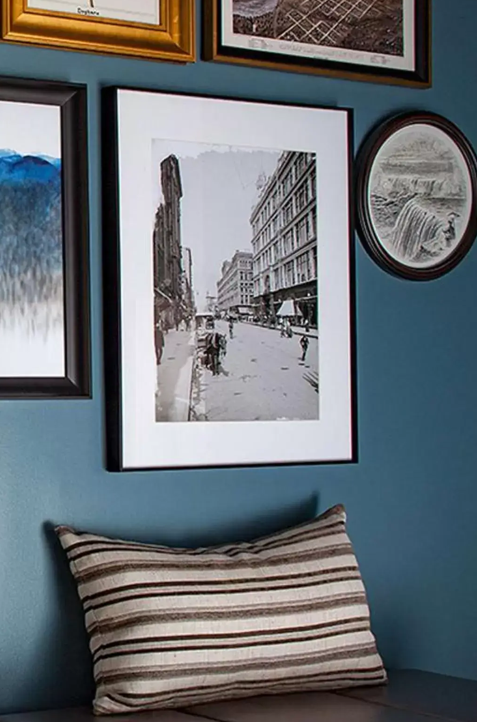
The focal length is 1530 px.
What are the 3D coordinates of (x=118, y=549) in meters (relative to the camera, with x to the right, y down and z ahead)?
(-0.24, 0.38, 3.04)

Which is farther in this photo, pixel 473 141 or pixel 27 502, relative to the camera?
pixel 473 141

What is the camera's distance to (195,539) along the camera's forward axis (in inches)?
131

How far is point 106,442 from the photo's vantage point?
3.23 metres

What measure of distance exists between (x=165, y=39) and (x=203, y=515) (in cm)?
103

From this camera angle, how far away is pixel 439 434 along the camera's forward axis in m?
3.69

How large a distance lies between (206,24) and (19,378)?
90 centimetres

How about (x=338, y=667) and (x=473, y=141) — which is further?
(x=473, y=141)

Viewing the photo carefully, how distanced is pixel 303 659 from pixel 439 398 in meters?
0.89

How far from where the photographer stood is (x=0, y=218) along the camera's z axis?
308 cm

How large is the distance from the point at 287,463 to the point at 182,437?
28 cm

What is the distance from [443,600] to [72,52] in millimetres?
1564

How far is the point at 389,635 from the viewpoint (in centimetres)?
359

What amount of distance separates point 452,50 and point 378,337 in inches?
29.5

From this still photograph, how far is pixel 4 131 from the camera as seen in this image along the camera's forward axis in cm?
309

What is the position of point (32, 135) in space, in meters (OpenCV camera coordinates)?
(-0.42, -0.46, 3.12)

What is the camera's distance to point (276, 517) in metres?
3.44

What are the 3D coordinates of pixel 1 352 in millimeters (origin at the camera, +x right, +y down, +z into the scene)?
(-475, -17, 3075)

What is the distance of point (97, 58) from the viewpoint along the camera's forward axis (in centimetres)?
323

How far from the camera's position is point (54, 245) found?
124 inches
